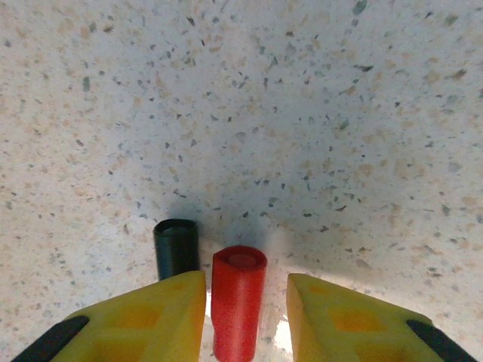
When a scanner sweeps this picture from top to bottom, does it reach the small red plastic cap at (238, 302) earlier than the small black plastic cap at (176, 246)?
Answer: no
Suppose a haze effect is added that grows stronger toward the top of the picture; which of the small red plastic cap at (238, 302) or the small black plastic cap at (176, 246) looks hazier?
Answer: the small black plastic cap
